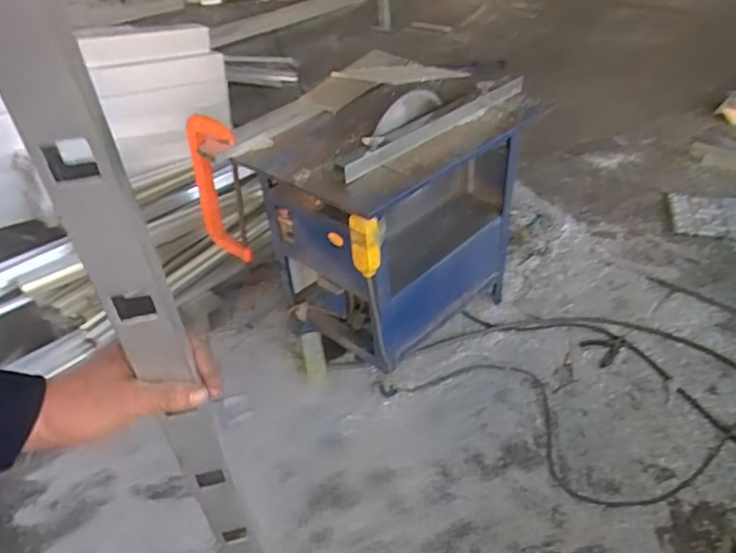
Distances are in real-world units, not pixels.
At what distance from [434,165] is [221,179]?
834 millimetres

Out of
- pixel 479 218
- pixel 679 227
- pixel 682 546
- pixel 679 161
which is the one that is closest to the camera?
pixel 682 546

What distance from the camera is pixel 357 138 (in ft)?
4.410

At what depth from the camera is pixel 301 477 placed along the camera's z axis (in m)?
1.366

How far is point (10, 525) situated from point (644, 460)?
4.706ft

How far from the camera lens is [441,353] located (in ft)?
5.309

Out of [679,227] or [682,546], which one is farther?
[679,227]

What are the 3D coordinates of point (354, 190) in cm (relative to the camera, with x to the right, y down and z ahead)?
(-2.7, -17.1, 118.5)

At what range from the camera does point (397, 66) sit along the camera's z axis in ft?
4.706

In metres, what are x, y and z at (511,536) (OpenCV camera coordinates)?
(0.302, 0.546, 1.254)

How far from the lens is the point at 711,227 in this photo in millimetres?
1956

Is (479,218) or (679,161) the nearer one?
(479,218)

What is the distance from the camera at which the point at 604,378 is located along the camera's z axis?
154.2 centimetres

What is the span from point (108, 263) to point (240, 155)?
964 millimetres

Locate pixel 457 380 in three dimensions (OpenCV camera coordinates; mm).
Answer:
(235, 274, 1566)

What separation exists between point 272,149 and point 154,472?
2.670ft

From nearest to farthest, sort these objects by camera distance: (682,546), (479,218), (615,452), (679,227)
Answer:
(682,546), (615,452), (479,218), (679,227)

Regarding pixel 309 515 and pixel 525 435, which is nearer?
pixel 309 515

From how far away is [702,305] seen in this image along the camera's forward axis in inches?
66.45

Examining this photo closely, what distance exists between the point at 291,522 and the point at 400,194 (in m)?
0.741

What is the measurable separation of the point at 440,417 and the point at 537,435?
23.5 cm

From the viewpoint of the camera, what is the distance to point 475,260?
62.24 inches

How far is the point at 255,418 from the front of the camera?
4.922ft
